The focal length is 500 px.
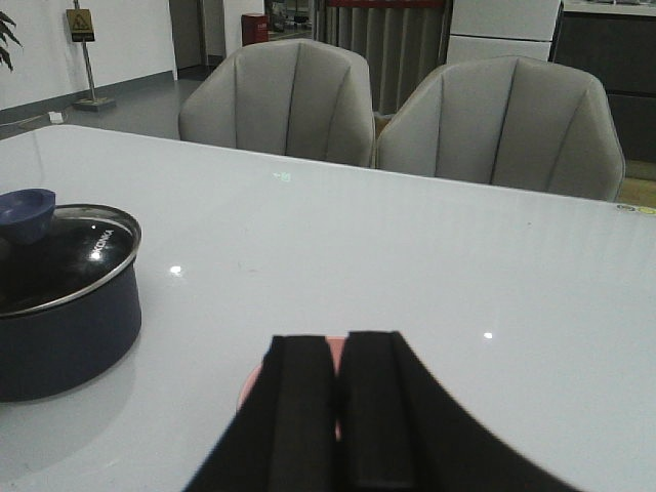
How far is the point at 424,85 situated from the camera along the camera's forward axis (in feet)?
3.63

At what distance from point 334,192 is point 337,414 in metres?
0.73

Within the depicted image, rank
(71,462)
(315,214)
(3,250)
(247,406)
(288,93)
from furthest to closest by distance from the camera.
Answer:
(288,93) > (315,214) > (3,250) > (71,462) > (247,406)

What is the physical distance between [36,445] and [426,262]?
16.96 inches

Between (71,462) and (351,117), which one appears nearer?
(71,462)

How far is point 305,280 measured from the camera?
0.57m

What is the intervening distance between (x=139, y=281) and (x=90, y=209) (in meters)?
0.10

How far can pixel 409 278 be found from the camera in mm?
585

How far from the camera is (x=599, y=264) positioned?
621mm

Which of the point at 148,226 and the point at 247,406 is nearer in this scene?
the point at 247,406

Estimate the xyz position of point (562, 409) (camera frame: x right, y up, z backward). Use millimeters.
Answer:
(189, -143, -415)

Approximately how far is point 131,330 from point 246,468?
422 mm

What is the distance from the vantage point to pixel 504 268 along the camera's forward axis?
24.04 inches

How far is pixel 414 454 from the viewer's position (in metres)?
0.08

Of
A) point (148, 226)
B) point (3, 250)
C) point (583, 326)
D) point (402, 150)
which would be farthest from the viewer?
point (402, 150)

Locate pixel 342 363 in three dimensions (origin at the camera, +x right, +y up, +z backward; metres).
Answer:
(0.002, -0.027, -0.105)

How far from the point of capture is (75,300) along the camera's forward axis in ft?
1.24

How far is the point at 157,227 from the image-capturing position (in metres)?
0.68

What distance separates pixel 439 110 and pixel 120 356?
86.9cm

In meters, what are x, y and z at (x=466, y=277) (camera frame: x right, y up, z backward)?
(0.158, -0.049, -0.590)

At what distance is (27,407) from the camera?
396 mm

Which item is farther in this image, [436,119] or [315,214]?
[436,119]

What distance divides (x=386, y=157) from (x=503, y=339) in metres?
0.65
